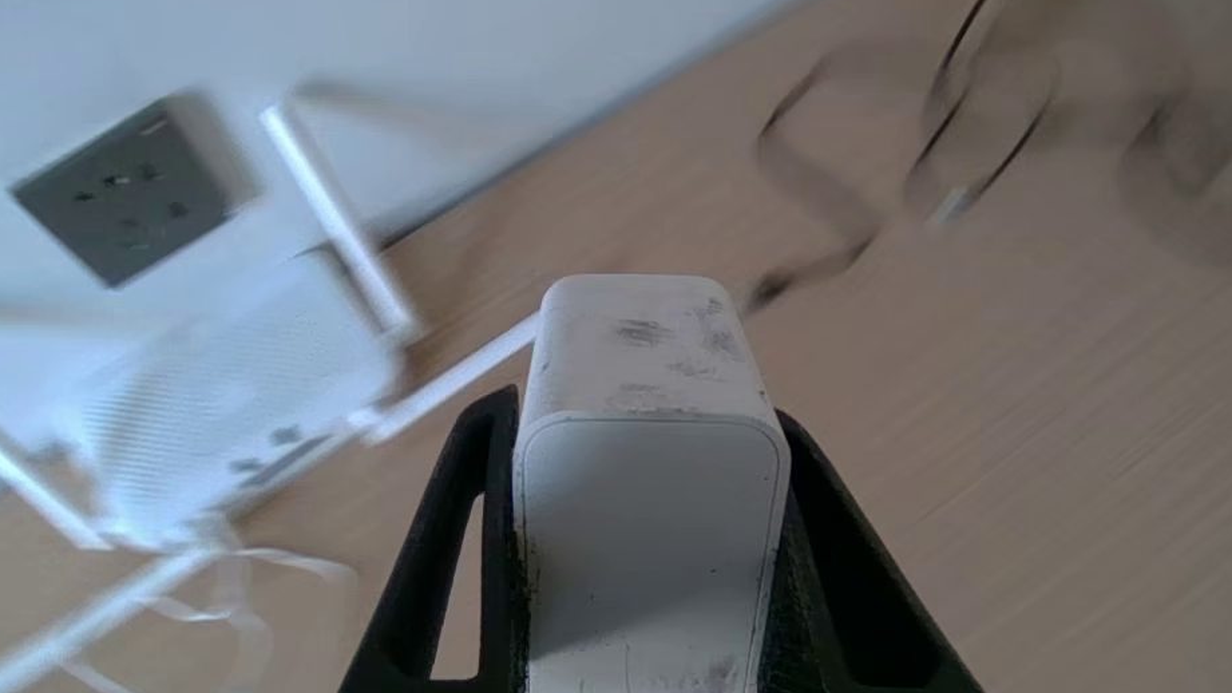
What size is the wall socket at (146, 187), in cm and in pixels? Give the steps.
Physical size ≈ 8.5 cm
Endpoints: (60, 240), (198, 156)
Apparent size = √((198 − 60)² + (240 − 156)²) = 162 px
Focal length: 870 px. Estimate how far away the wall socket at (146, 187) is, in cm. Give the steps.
Distance = focal length × physical size ÷ apparent size = 870 × 8.5 ÷ 162 = 45.6 cm
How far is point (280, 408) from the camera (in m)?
0.534
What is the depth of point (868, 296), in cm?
56.9
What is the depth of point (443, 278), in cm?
59.3
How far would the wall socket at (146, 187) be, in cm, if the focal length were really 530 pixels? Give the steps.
Distance = focal length × physical size ÷ apparent size = 530 × 8.5 ÷ 162 = 27.8 cm
